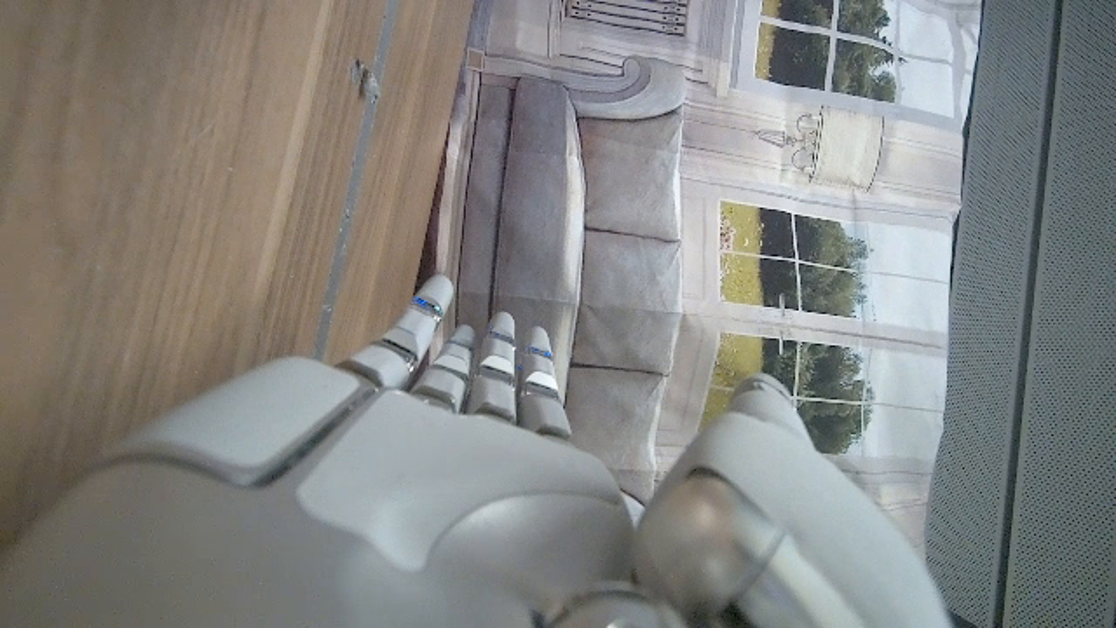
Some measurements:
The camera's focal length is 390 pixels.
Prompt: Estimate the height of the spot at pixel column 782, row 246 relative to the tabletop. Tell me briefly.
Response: Its height is 50.9 centimeters.

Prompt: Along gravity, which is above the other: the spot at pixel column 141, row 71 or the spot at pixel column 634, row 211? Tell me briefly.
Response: It's the spot at pixel column 634, row 211.

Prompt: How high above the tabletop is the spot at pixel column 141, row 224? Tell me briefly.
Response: Its height is 0.0 centimeters.

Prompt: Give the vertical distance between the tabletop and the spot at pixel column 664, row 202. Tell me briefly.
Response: Its height is 31.7 centimeters.

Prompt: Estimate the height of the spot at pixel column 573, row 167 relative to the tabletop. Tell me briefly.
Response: Its height is 17.6 centimeters.

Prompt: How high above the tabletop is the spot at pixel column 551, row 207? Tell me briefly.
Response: It's 15.6 centimeters up.

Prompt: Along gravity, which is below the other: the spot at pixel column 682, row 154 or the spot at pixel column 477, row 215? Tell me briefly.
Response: It's the spot at pixel column 477, row 215.

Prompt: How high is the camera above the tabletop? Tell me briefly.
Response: The camera is at 11.7 centimeters.

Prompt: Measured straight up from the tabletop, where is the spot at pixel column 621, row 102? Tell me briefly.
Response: Its height is 22.8 centimeters.

